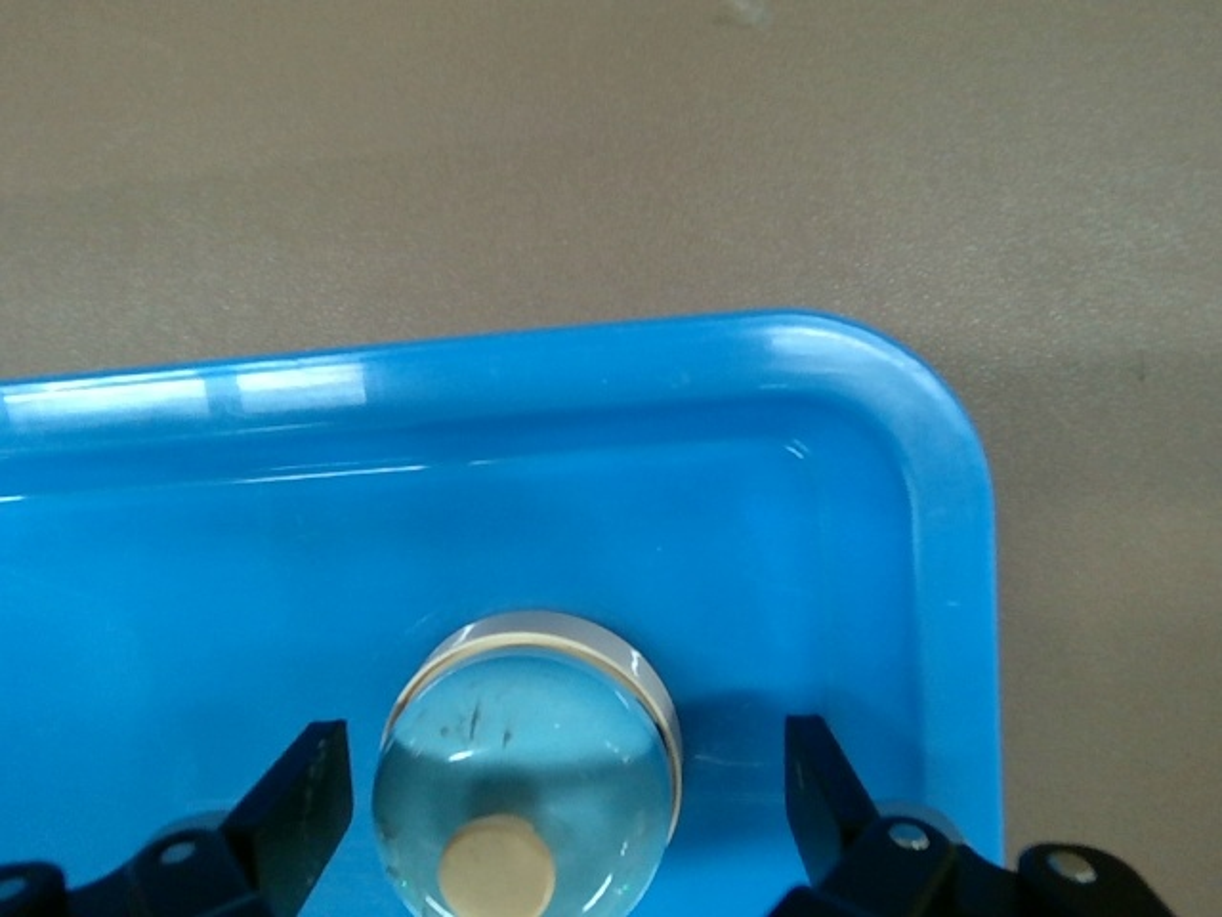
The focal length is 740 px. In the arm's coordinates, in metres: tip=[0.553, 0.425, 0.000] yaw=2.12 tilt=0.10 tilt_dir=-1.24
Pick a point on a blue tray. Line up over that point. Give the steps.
Blue tray: pixel (243, 543)
Where the gripper would land: (566, 730)
Gap right in the image: about -0.073 m
Gap up in the image: about 0.042 m
Image right, in the arm's axes = (cos(yaw), sin(yaw)) = (cos(2.12), sin(2.12)) = (-0.522, 0.853)
Image up, in the arm's axes = (-sin(yaw), cos(yaw)) = (-0.853, -0.522)
Move = gap right * image right + gap up * image up = -0.073 * (-0.522, 0.853) + 0.042 * (-0.853, -0.522) = (0.002, -0.084) m
Goal = tip + move = (0.553, 0.425) + (0.002, -0.084) = (0.555, 0.341) m
Length of the move = sqrt(0.002^2 + (-0.084)^2) = 0.084 m
Lined up to begin with (within 0.02 m)? 0.084 >= 0.02, so no
